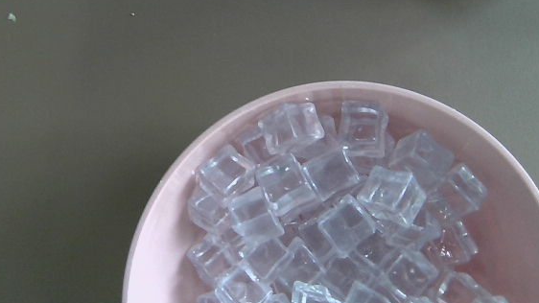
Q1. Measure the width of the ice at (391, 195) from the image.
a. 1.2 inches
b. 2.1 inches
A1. a.

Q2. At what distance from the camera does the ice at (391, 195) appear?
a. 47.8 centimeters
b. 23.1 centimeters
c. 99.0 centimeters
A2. b.

